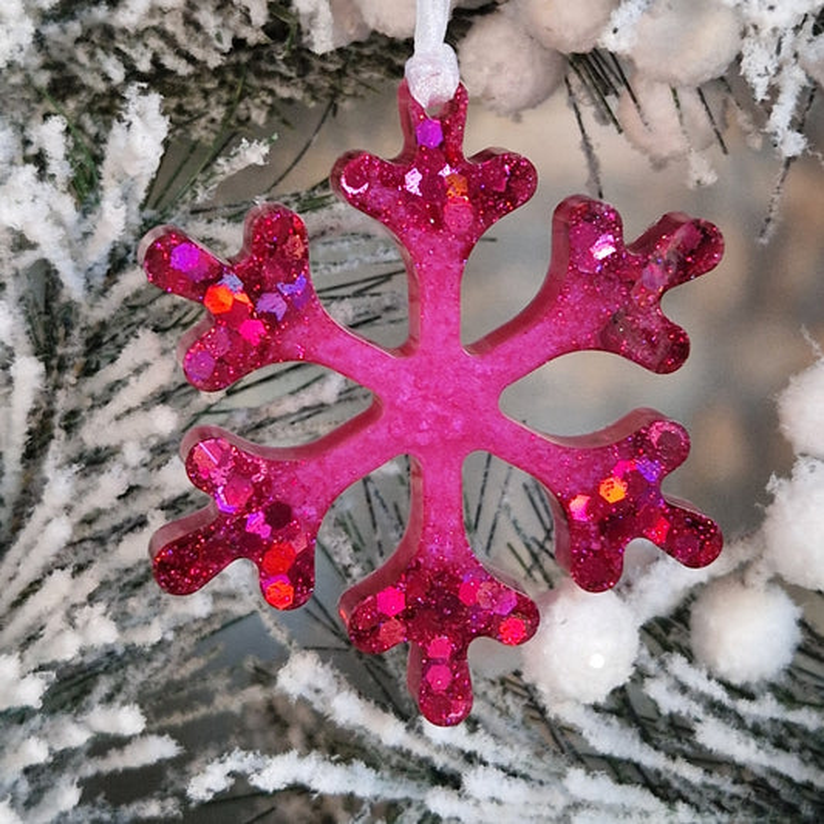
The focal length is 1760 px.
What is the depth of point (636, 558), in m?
0.247
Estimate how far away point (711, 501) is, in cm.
25.4
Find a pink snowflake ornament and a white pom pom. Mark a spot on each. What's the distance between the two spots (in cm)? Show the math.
Pink snowflake ornament: pixel (433, 404), depth: about 21.9 cm
White pom pom: pixel (582, 645), depth: about 22.9 cm
Gap across the image: about 3.7 cm
Depth gap = 22.9 - 21.9 = 1.0 cm
Total distance = sqrt(gap across the image^2 + depth gap^2) = sqrt(3.7^2 + 1.0^2) = 3.8 cm
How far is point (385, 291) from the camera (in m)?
0.248
